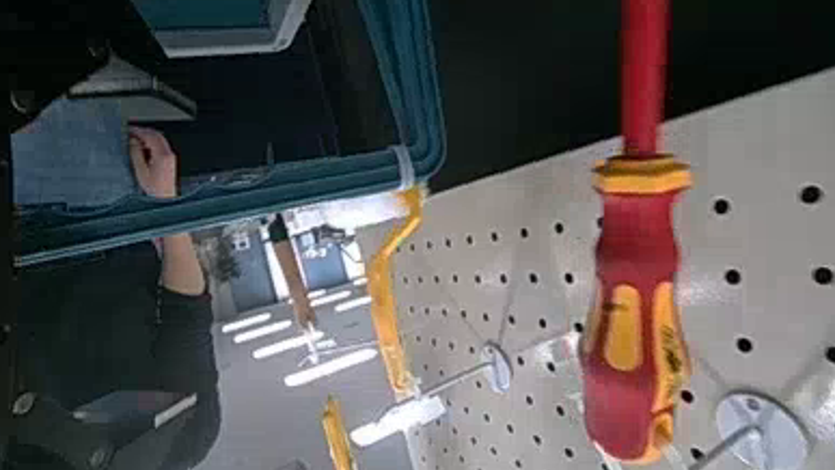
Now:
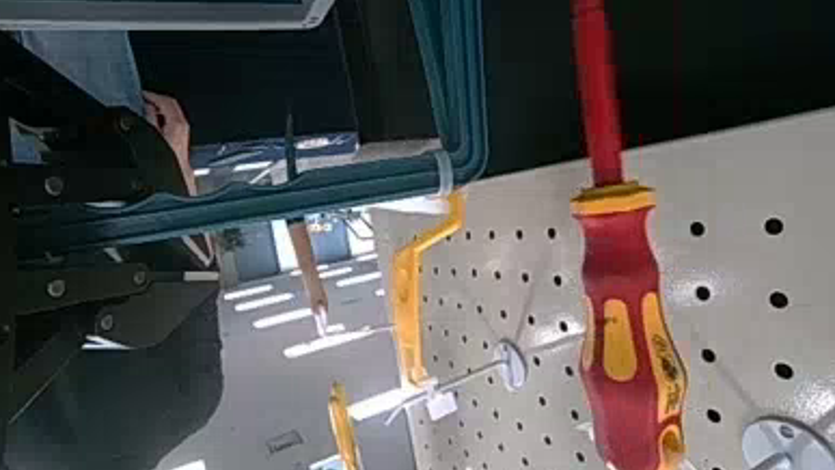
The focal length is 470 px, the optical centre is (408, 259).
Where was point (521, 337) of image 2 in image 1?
[503, 338]
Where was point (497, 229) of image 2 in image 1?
[474, 234]
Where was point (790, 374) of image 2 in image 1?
[749, 347]
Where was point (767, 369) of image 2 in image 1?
[730, 345]
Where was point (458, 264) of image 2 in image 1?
[440, 271]
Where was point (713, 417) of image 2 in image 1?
[686, 397]
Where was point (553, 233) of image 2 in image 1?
[526, 233]
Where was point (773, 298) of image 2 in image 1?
[729, 275]
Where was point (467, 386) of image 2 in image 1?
[457, 393]
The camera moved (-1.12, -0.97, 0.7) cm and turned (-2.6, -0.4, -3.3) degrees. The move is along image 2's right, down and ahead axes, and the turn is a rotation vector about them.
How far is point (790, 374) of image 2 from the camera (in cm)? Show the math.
In image 1: (749, 347)
Lens distortion: small
Without the rotation = (749, 347) rotated by (2.6, 0.4, 3.3) degrees = (746, 345)
Parallax in x = 746 − 790 = -44 px
Pixels from centre = 746 − 408 = 338 px
Depth = (focal length × move right − pixels from centre × move ahead) / parallax = (470 × (-1.12) − 338 × 0.7) / (-44) = (-526.4 − 236.6) / (-44) = -763 / (-44) = 17.3 cm
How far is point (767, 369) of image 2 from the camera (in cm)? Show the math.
In image 1: (730, 345)
Lens distortion: small
Without the rotation = (730, 345) rotated by (2.6, 0.4, 3.3) degrees = (727, 342)
Parallax in x = 727 − 767 = -40 px
Pixels from centre = 727 − 408 = 319 px
Depth = (focal length × move right − pixels from centre × move ahead) / parallax = (470 × (-1.12) − 319 × 0.7) / (-40) = (-526.4 − 223.3) / (-40) = -749.7 / (-40) = 18.7 cm
